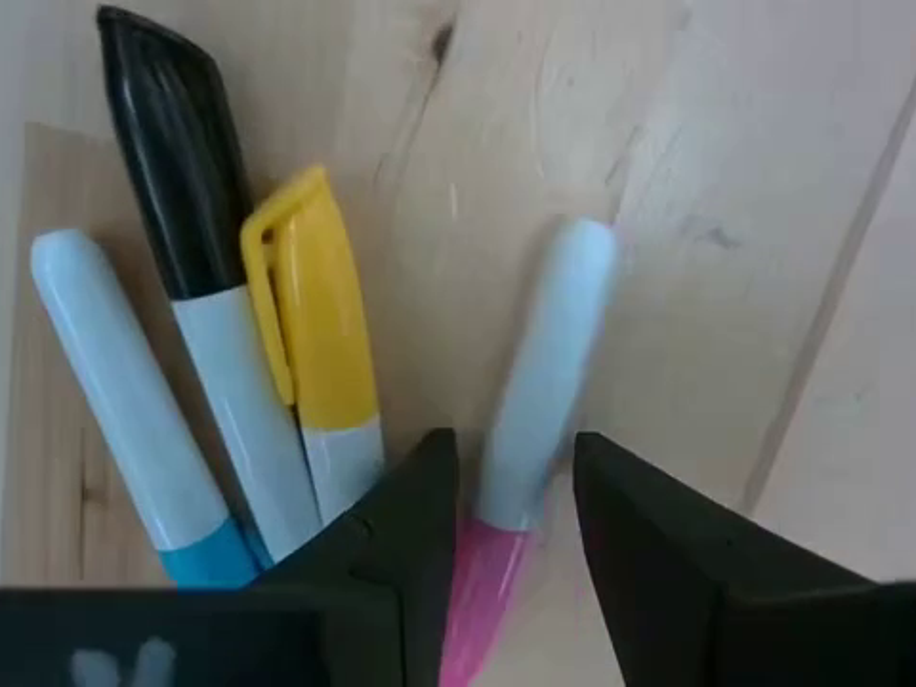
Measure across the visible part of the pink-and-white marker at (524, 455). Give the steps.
Physical span ≈ 1.2 cm
Opposite edges: (485, 443), (554, 464)
Span in pixels = √((554 - 485)² + (464 - 443)²) = 72 px
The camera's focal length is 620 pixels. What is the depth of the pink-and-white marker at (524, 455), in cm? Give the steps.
Depth = focal length · physical span / span in pixels = 620 · 1.2 / 72 = 10.3 cm
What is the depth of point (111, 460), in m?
0.10
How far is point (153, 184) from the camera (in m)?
0.08
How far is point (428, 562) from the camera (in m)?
0.07
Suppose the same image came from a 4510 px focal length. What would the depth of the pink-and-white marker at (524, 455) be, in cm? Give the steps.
Depth = focal length · physical span / span in pixels = 4510 · 1.2 / 72 = 75.2 cm
